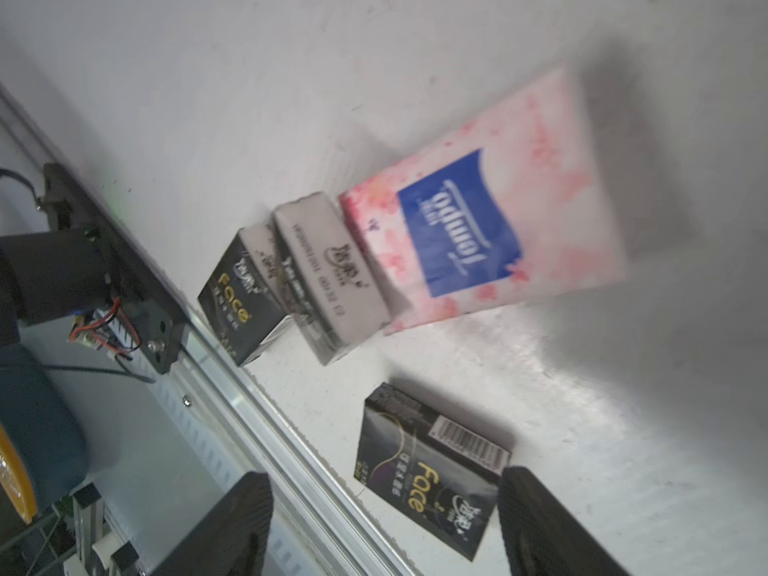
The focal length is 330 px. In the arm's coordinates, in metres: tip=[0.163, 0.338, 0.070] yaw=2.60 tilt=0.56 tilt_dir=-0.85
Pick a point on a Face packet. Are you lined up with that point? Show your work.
Face packet: at (424, 469)
Going straight down, the gripper lands at: (438, 381)
Gap right in the picture: about 0.003 m
Gap up in the picture: about -0.028 m
Picture right, in the arm's axes = (cos(yaw), sin(yaw)) = (cos(2.60), sin(2.60)) = (-0.857, 0.516)
Picture up, in the arm's axes = (-sin(yaw), cos(yaw)) = (-0.516, -0.857)
Move = gap right * picture right + gap up * picture up = 0.003 * (-0.857, 0.516) + (-0.028) * (-0.516, -0.857) = (0.012, 0.026) m
Goal = tip + move = (0.163, 0.338) + (0.012, 0.026) = (0.175, 0.364) m
Length of the move = sqrt(0.012^2 + 0.026^2) = 0.029 m
Lined up (within 0.02 m)? 0.029 >= 0.02, so no
